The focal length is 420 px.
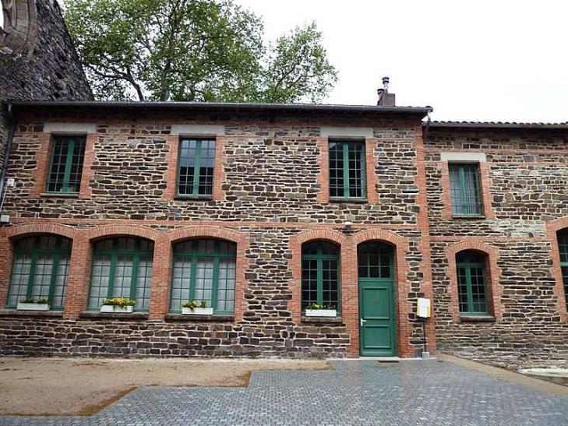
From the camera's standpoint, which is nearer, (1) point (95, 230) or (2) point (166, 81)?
(1) point (95, 230)

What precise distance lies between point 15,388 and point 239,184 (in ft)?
20.5

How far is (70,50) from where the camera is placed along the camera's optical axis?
13.5 meters

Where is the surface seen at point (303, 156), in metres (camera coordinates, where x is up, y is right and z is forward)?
(1.47, 0.51, 10.95)

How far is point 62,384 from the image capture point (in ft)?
22.4

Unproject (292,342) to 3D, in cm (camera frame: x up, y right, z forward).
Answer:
(-305, 20, 985)

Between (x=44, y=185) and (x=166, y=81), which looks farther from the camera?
(x=166, y=81)

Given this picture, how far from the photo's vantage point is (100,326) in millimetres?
9832

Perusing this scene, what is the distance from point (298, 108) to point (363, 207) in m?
3.06

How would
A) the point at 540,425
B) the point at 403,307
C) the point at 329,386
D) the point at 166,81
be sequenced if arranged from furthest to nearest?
1. the point at 166,81
2. the point at 403,307
3. the point at 329,386
4. the point at 540,425

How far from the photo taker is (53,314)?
32.3 ft

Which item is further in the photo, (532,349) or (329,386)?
(532,349)

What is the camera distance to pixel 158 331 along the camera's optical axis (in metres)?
9.85

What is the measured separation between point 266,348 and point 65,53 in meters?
10.9

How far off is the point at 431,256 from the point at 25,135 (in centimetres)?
1131

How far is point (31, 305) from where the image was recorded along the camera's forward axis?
9909mm

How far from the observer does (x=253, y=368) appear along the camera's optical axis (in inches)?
331

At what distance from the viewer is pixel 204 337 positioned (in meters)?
9.84

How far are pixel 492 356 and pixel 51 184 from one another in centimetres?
1232

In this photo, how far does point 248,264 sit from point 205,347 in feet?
7.19

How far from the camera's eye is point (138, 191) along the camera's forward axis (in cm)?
1065

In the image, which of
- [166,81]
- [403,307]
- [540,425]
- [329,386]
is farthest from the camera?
[166,81]

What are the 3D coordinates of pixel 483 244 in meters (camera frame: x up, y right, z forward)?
(-0.85, 5.47, 11.43)
